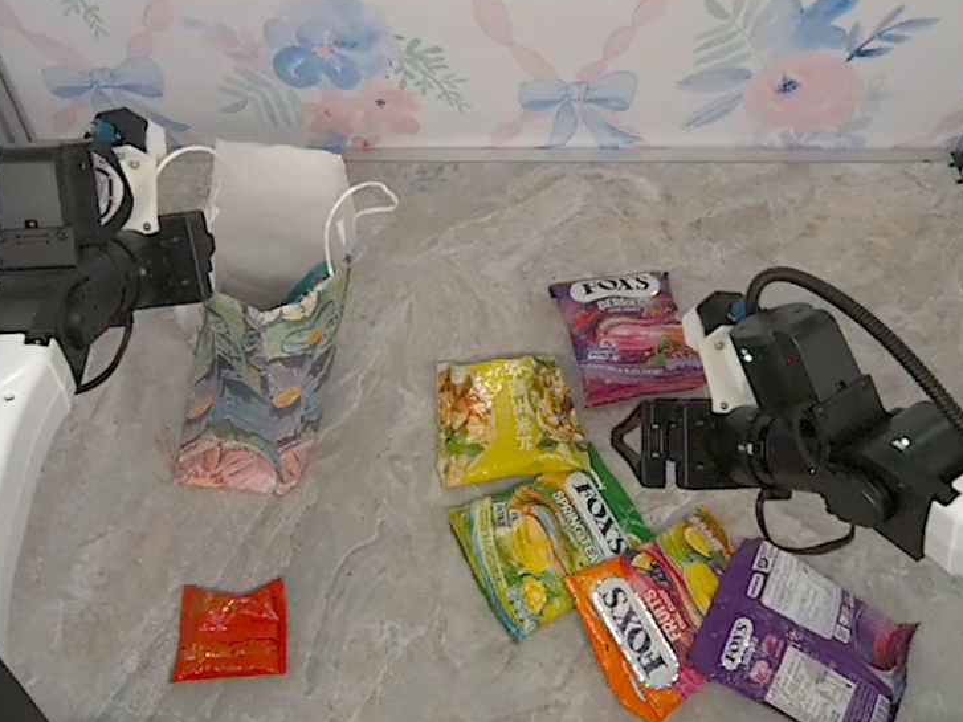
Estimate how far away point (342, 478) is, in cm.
95.9
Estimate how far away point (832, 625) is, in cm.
83.1
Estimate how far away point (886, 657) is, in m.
0.83
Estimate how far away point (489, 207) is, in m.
1.18
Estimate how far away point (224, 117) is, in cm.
121.9
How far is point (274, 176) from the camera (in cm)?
89.5
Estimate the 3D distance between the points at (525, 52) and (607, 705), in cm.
69.7
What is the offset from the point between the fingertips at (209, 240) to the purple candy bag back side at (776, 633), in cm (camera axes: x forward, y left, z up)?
0.5, -47.3, -32.9
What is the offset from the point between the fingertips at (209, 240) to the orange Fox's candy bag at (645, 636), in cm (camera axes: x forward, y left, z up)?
1.6, -36.6, -33.6
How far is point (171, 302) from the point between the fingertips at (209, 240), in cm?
10.8
